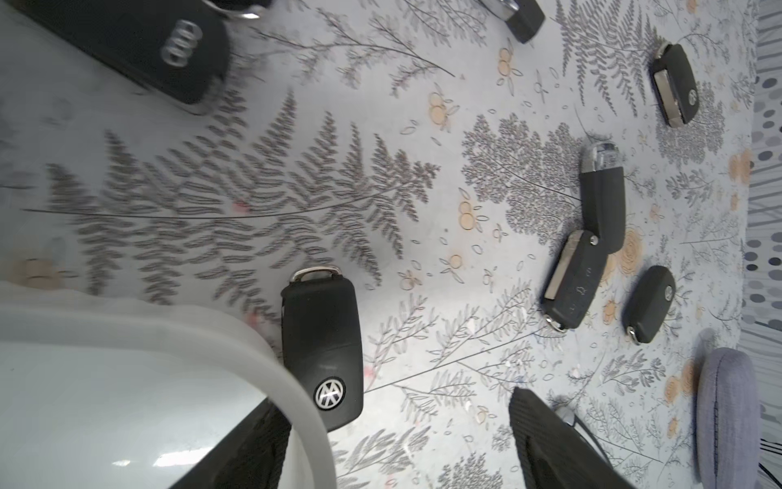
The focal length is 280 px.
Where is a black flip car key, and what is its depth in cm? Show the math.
Pixel: (674, 84)
Opposite edges: (662, 45), (687, 122)
Apparent size = √((687 − 662)² + (122 − 45)²) = 81 px
True size ≈ 6.9 cm
Distance = focal length × true size ÷ apparent size = 280 × 6.9 ÷ 81 = 23.9 cm
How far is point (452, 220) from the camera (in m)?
0.164
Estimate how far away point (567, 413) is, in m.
0.201
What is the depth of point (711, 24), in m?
0.297
